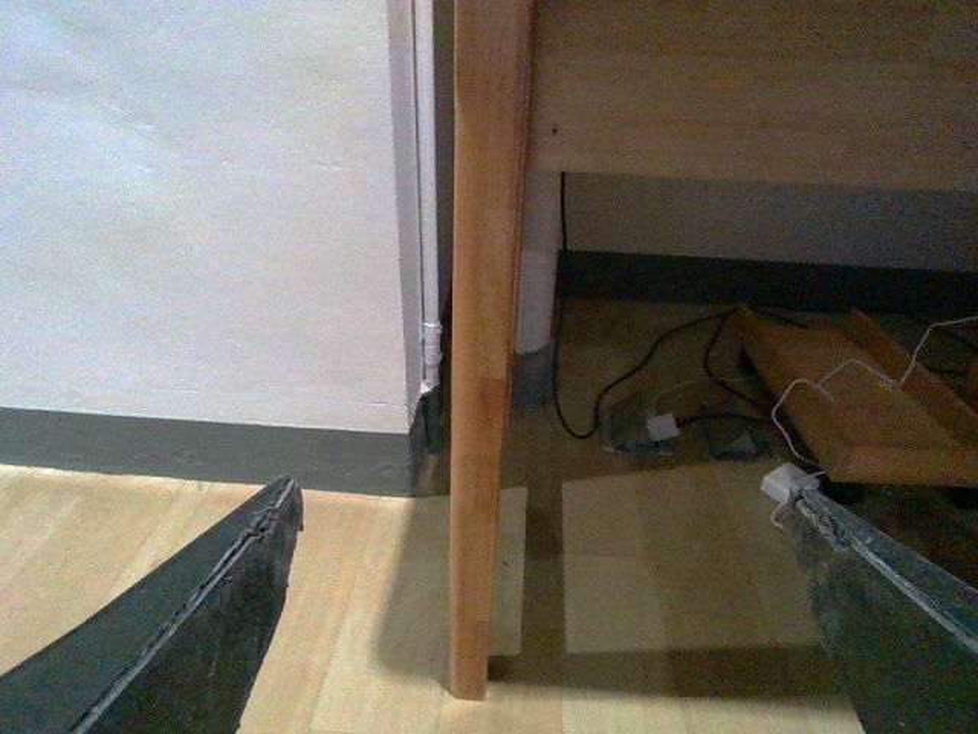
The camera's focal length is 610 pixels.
Any desk leg in view?
yes
